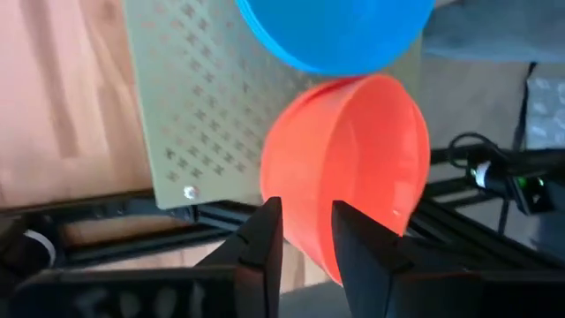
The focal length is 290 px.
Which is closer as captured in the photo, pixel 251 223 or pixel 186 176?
pixel 251 223

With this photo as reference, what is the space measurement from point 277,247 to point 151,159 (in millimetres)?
141

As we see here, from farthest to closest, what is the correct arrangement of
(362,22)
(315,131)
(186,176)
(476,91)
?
(476,91)
(186,176)
(362,22)
(315,131)

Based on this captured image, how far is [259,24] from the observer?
0.454 ft

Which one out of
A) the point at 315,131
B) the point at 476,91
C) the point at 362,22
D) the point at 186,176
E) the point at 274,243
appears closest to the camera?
the point at 274,243

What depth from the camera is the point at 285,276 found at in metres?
0.410

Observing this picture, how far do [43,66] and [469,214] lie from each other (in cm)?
214.6

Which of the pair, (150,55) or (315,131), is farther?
(150,55)

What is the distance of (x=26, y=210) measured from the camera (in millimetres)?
281

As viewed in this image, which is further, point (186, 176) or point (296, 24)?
point (186, 176)

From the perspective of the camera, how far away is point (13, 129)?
10.66 inches

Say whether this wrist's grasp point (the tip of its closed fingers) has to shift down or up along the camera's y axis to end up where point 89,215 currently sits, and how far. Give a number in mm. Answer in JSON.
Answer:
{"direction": "down", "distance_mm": 36}

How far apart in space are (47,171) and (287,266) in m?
0.305

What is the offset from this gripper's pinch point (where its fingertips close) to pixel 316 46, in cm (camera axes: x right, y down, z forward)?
(0.7, -8.1, 4.3)

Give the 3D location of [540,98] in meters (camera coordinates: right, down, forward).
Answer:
(1.396, -0.346, 1.545)

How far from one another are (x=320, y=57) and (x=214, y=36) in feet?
0.246

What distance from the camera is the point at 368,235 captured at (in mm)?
76

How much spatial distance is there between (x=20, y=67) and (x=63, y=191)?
4.86 inches

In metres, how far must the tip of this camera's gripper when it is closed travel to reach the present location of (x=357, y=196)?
0.113

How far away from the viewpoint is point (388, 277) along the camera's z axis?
2.43 inches

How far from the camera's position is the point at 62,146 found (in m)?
0.287

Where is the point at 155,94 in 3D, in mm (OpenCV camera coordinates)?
(-82, -42, 180)

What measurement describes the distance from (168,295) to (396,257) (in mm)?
49

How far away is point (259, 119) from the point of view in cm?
20.6

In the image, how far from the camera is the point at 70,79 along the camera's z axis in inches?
10.80

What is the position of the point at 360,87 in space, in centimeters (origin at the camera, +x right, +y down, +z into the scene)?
(4.2, -4.1, 15.8)

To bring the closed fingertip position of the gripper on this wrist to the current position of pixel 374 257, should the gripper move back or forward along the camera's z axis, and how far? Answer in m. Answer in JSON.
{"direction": "back", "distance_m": 0.041}
